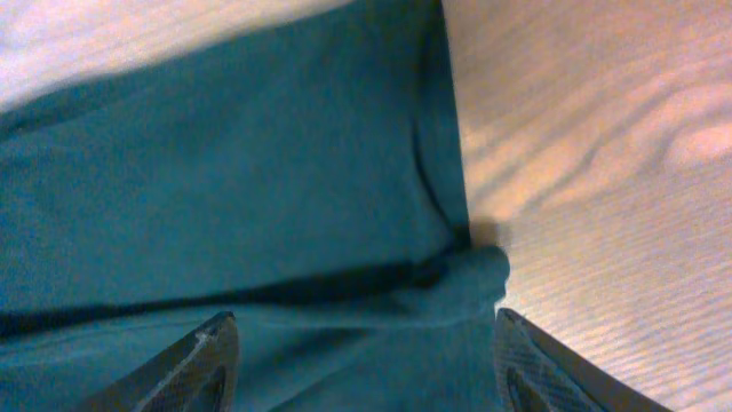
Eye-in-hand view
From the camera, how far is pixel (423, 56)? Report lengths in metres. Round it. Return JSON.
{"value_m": 0.23}
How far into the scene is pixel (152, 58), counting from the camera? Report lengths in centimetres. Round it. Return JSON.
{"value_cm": 26}
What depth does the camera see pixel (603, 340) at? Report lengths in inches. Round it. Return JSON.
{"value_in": 8}
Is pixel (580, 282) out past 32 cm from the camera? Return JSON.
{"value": false}
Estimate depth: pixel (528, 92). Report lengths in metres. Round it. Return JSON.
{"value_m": 0.22}
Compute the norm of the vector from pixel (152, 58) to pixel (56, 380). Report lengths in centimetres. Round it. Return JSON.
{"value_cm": 25}
